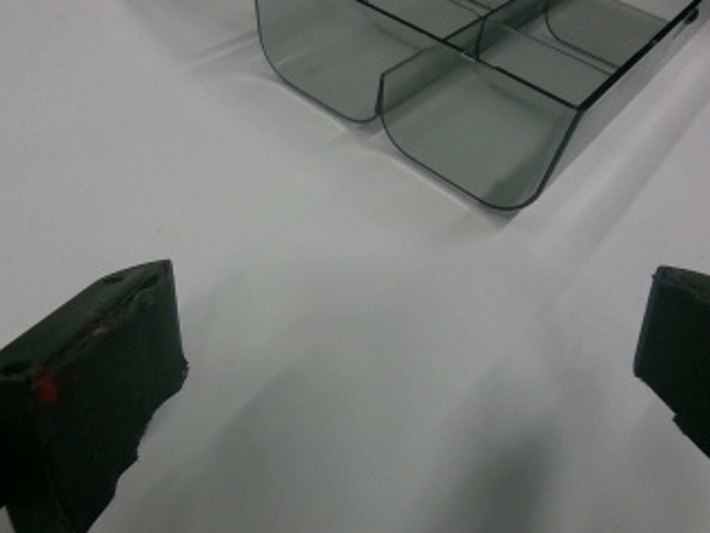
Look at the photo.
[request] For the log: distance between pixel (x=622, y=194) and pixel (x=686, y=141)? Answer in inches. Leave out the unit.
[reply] 2.0
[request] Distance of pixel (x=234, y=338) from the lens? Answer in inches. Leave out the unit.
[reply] 4.9
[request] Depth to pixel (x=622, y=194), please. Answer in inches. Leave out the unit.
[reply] 6.5
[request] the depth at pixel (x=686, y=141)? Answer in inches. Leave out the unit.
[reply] 7.4
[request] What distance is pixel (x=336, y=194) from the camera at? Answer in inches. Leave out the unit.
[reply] 6.1
